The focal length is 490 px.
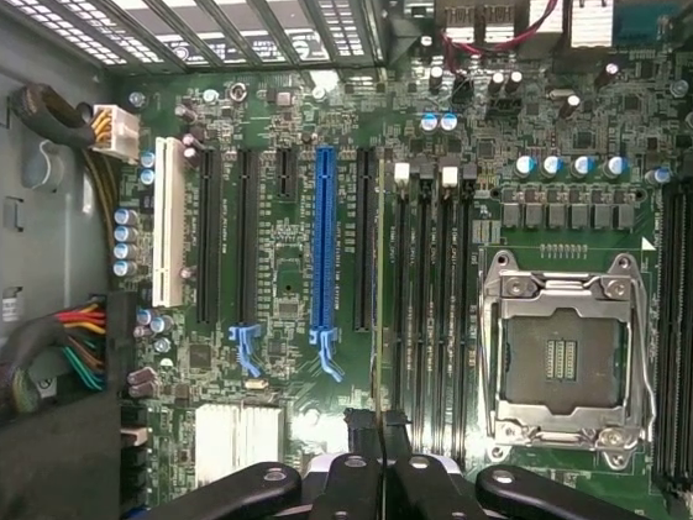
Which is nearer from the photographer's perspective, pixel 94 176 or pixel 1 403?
pixel 1 403

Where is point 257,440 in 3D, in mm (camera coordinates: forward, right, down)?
(243, -45, 91)

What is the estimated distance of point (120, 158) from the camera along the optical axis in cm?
26.3

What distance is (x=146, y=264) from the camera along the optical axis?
0.26 m

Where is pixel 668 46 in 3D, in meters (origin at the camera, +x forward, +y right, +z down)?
(0.225, 0.151, -0.100)

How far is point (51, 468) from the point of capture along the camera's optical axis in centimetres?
19.7

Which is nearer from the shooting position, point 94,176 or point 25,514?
point 25,514

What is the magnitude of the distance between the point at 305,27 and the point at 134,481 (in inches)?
9.53

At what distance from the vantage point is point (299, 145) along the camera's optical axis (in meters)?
0.25

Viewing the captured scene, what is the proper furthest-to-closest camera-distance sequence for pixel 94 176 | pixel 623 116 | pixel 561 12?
pixel 94 176 → pixel 623 116 → pixel 561 12

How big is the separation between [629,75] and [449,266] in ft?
0.41

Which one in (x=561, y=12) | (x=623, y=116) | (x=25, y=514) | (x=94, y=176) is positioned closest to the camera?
(x=25, y=514)

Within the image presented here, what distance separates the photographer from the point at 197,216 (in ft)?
0.85

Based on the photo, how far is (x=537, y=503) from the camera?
8.9 centimetres

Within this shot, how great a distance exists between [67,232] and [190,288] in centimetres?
6.4

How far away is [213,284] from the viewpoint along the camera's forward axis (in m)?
0.26

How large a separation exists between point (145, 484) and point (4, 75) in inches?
8.26

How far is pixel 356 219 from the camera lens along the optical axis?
9.47 inches

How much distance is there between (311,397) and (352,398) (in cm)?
2.1

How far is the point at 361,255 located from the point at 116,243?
134 mm

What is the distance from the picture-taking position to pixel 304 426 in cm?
25.0

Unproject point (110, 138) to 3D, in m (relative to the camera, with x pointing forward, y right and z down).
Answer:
(0.243, -0.117, -0.060)

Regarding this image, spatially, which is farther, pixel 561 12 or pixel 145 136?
pixel 145 136
